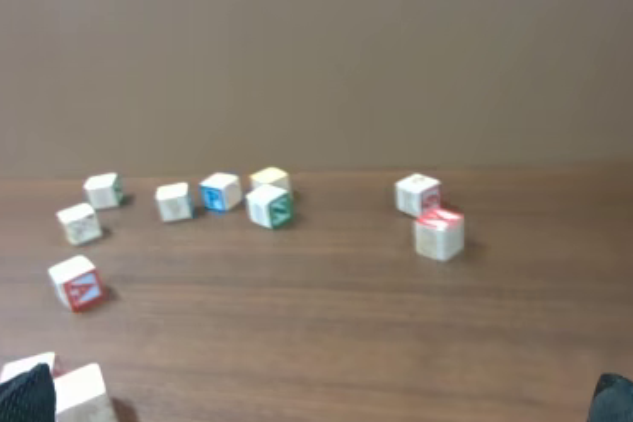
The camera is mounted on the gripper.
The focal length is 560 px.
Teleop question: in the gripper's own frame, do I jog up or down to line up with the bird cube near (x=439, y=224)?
down
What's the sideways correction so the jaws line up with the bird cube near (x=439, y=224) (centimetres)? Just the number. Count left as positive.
-9.2
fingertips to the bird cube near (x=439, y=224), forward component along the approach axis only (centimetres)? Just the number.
32.4
